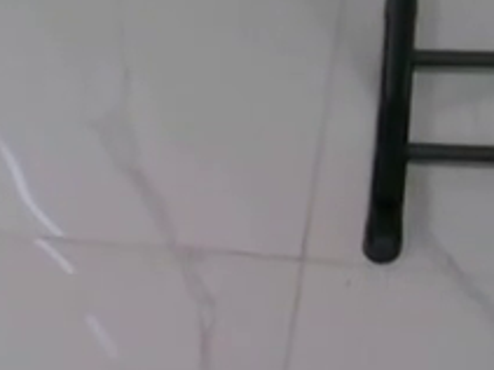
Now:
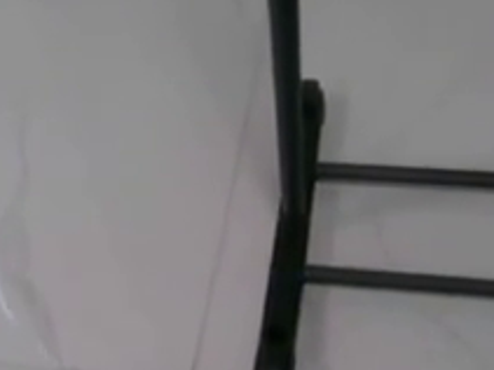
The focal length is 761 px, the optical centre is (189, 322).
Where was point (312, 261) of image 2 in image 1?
[414, 139]
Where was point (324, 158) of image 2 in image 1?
[420, 45]
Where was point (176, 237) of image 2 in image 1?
[279, 125]
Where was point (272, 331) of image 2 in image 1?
[382, 205]
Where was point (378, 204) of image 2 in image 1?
[474, 89]
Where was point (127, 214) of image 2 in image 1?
[230, 106]
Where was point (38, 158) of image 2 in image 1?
[139, 58]
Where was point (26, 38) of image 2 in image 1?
out of view
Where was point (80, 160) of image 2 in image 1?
[180, 59]
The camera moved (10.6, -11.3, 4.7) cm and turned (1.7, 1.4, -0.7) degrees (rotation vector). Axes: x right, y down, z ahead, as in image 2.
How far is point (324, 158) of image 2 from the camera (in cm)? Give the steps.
Match in image 1: (420, 45)
Lens distortion: small
Corrected for the turn = (420, 45) rotated by (-1.7, -1.4, 0.7) degrees = (401, 75)
Parallax in y = 75 - 158 = -83 px
Pixels from centre = 75 - 322 = -247 px
Depth = (focal length * move down - pixels from centre * move ahead) / parallax = (761 * (-11.3) - (-247) * 4.7) / (-83) = (-8599.3 - (-1160.9)) / (-83) = -7438.4 / (-83) = 89.6 cm
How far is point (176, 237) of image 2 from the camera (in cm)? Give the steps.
Match in image 1: (279, 125)
Lens distortion: small
Corrected for the turn = (279, 125) rotated by (-1.7, -1.4, 0.7) degrees = (262, 150)
Parallax in y = 150 - 237 = -87 px
Pixels from centre = 150 - 322 = -172 px
Depth = (focal length * move down - pixels from centre * move ahead) / parallax = (761 * (-11.3) - (-172) * 4.7) / (-87) = (-8599.3 - (-808.4)) / (-87) = -7790.9 / (-87) = 89.6 cm
